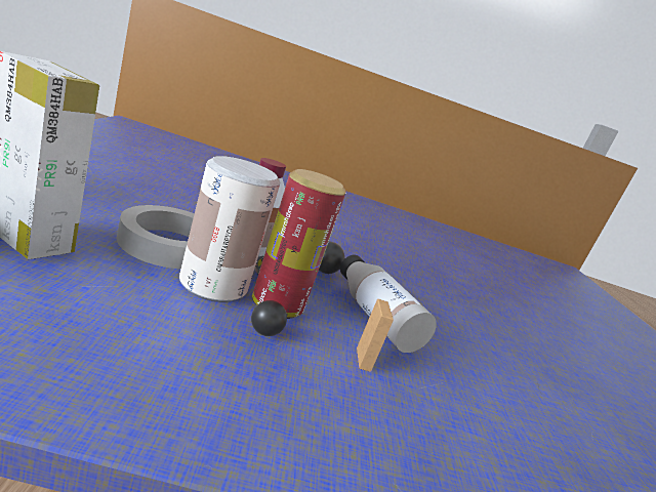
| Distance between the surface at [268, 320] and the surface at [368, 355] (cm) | 9.1 cm |
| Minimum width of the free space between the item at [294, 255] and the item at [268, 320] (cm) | 1.2 cm |
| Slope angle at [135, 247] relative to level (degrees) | 90 deg |
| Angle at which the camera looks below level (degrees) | 19 deg |
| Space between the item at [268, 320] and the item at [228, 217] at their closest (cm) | 3.3 cm |
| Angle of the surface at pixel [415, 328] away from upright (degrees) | 0 deg |
